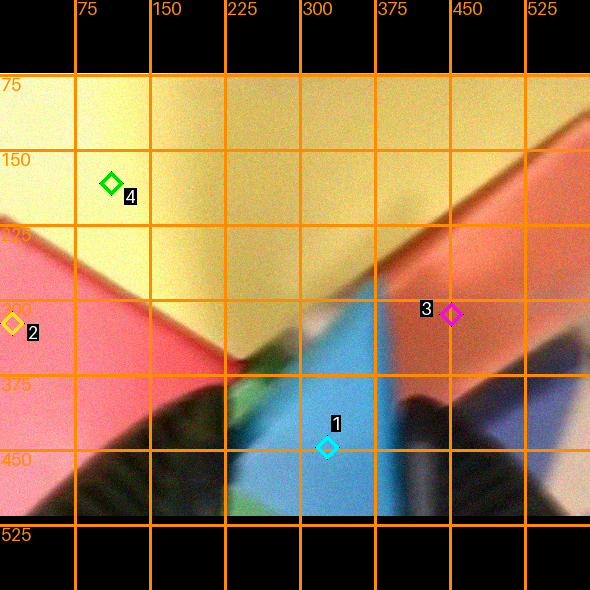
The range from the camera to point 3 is 5.3 inches.
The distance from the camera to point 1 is 4.7 inches.
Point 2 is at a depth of 5.2 inches.
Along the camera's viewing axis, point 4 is 4.6 inches out.
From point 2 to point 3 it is 2.7 inches.
